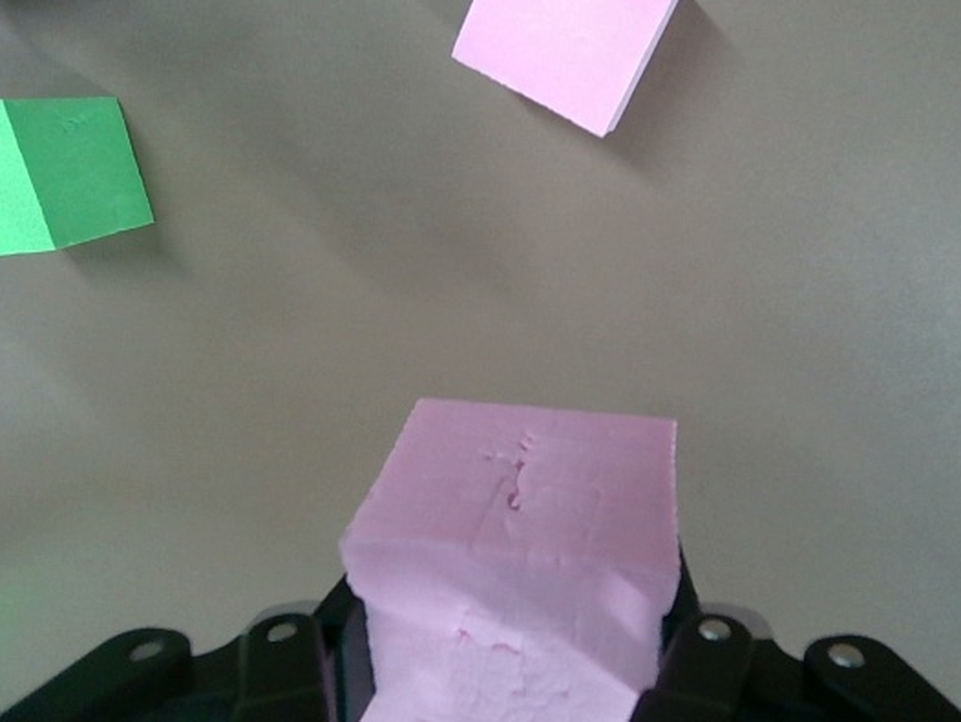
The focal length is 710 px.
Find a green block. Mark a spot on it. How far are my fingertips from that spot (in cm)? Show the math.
Where the fingertips would meet: pixel (524, 591), depth ≈ 16.4 cm
Green block: pixel (61, 172), depth ≈ 29.4 cm
Forward = object depth - fingertip depth = 29.4 - 16.4 = 13.0 cm
Right of the fingertips ≈ -20.3 cm
Down from the fingertips ≈ -12.6 cm
Total distance = sqrt(forward^2 + right^2 + down^2) = sqrt(13.0^2 + (-20.3)^2 + (-12.6)^2) = 27.2 cm
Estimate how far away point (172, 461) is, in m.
0.393
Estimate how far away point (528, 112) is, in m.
0.305
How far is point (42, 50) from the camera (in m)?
0.325
